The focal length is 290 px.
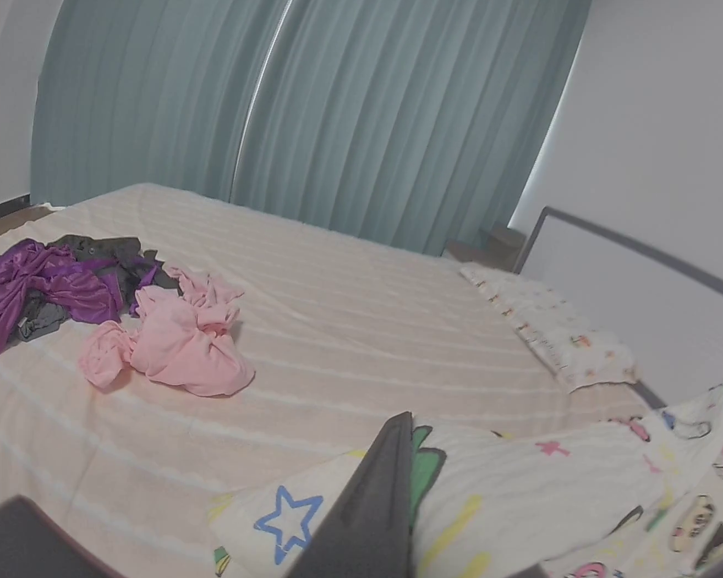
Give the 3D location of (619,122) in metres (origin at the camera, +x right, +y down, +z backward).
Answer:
(1.161, -0.773, -0.841)

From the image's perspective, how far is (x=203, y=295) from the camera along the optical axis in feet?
1.799

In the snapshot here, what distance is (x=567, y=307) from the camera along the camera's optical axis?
92.9cm

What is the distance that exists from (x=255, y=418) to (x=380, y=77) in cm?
154.6

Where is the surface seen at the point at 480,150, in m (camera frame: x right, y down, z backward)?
(0.676, -0.811, -1.453)

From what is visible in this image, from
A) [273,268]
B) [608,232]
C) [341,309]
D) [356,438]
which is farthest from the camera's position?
[608,232]

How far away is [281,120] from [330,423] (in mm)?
1450

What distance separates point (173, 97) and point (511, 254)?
208.3 centimetres

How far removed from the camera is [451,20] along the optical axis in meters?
1.087

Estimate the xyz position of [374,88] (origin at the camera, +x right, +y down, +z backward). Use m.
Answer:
(0.036, -1.028, -1.273)

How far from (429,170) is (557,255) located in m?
0.825

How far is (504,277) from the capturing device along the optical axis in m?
1.047

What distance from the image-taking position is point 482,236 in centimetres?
171.8

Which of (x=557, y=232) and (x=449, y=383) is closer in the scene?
(x=449, y=383)

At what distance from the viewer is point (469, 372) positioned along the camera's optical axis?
594mm

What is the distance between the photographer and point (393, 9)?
3.495ft

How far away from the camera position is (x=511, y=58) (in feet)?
3.841

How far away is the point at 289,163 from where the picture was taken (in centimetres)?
142.3

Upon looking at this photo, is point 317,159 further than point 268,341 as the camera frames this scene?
Yes

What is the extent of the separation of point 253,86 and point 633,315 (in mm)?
1960

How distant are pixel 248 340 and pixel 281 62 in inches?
55.56

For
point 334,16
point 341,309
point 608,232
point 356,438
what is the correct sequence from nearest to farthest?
point 356,438
point 341,309
point 608,232
point 334,16
